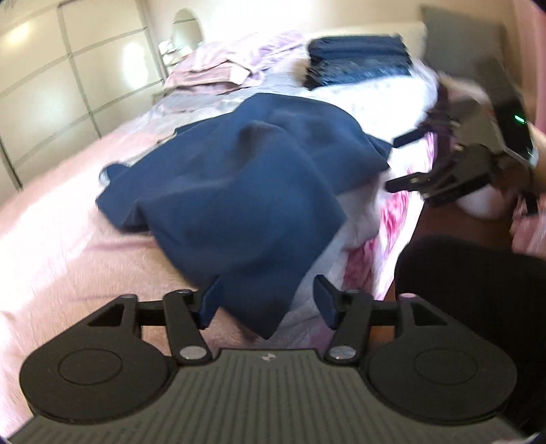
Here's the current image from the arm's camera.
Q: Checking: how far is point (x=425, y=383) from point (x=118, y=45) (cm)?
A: 283 cm.
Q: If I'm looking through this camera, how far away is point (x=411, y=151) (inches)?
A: 21 in.
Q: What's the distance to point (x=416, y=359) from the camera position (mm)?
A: 53 mm.
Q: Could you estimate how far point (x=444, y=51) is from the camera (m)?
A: 0.68 m.
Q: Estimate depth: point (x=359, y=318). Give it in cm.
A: 8 cm.
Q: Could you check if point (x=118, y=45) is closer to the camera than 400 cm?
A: Yes.
